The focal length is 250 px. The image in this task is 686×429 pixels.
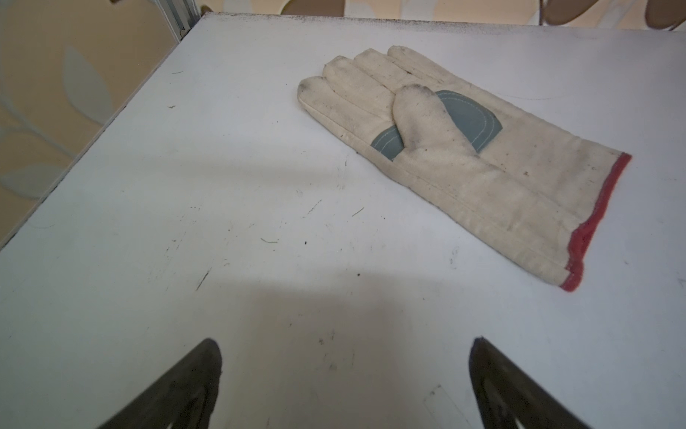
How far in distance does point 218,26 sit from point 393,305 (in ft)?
1.287

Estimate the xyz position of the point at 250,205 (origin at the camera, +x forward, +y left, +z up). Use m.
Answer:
(0.185, 0.068, 0.007)

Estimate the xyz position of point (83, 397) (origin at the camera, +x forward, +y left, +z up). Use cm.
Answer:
(12.9, 13.2, -8.7)

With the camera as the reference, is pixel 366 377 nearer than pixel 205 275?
Yes

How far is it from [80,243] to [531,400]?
0.838 feet

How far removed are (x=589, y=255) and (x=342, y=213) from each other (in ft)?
0.532

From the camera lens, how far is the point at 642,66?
10.36 inches

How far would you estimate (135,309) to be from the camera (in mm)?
150

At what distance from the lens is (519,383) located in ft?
0.226

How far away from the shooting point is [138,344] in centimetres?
14.1

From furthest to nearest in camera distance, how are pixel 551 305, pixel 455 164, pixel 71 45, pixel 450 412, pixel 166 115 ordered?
pixel 71 45, pixel 166 115, pixel 455 164, pixel 551 305, pixel 450 412

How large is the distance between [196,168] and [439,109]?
0.203 metres

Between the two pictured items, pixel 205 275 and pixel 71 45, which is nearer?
pixel 205 275

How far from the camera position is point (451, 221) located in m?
0.173

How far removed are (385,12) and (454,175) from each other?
0.988 ft

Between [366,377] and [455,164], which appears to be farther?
[455,164]

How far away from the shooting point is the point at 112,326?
0.478ft

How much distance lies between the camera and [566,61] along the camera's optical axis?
0.886 feet

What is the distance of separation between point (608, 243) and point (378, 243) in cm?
15.1

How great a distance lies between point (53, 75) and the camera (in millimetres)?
250

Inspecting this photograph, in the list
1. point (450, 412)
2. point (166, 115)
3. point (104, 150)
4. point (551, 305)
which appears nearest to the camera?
point (450, 412)

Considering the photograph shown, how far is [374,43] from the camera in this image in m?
0.300

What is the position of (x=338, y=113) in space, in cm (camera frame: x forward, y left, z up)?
(20.8, 0.4, 7.9)
